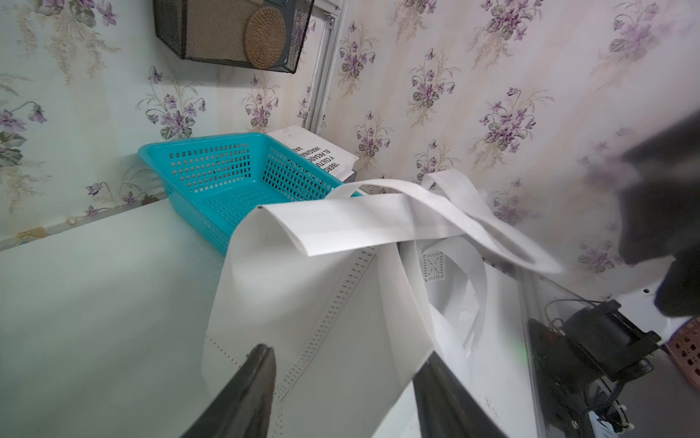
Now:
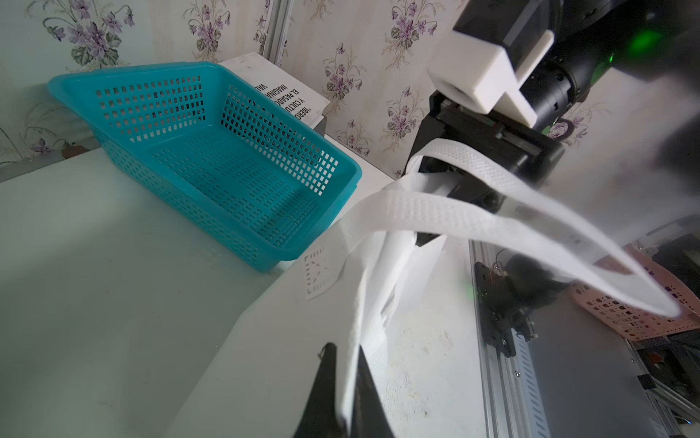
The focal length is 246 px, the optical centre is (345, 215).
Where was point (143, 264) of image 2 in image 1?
[177, 289]
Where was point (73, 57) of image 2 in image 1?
[161, 134]
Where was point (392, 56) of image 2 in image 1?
[416, 115]
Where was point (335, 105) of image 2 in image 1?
[367, 162]
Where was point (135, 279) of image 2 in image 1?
[168, 301]
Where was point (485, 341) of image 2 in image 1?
[546, 419]
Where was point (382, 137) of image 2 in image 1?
hidden
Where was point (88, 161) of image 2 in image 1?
[157, 207]
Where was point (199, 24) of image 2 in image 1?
[254, 107]
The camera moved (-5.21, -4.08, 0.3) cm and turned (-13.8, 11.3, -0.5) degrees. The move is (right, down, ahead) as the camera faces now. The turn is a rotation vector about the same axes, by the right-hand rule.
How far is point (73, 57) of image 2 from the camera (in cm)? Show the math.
Match in image 1: (161, 134)
Lens distortion: small, but non-square pixels can throw off triangulation
Estimated depth ≈ 33.5 cm
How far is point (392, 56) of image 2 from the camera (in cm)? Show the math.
Match in image 1: (416, 115)
Lens distortion: small, but non-square pixels can throw off triangulation
Estimated depth ≈ 64.5 cm
